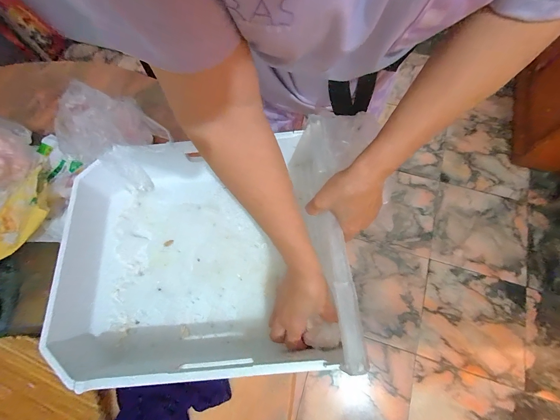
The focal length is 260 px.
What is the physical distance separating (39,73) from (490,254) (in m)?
1.730

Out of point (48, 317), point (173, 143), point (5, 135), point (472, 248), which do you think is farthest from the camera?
point (472, 248)

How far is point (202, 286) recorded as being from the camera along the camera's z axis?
1.492 ft

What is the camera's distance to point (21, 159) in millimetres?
480

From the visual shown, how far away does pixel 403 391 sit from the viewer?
0.990 m

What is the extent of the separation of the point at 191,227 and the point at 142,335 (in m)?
0.198

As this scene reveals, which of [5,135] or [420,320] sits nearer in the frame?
[5,135]

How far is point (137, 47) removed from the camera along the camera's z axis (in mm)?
185

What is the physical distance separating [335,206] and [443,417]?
1141 mm

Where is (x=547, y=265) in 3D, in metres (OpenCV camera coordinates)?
(1.160, 0.241, 1.112)

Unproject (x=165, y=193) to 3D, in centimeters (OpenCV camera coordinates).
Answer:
(-23.0, -3.2, 51.5)

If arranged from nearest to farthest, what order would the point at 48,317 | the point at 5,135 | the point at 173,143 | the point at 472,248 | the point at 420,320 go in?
1. the point at 48,317
2. the point at 173,143
3. the point at 5,135
4. the point at 420,320
5. the point at 472,248

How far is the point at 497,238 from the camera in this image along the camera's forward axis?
1165 millimetres

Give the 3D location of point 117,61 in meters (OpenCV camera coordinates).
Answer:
(-1.034, -0.944, 1.637)

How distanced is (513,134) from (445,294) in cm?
89.0

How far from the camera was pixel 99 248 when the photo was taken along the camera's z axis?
0.455 meters

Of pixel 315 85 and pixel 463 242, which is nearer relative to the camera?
pixel 315 85

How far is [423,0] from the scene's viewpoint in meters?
0.185

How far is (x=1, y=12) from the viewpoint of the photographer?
1280 millimetres

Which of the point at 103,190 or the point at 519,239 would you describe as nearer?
the point at 103,190

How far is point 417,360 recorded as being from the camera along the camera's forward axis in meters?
1.023

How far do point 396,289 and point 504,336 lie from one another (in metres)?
0.442

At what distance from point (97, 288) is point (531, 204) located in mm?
1673
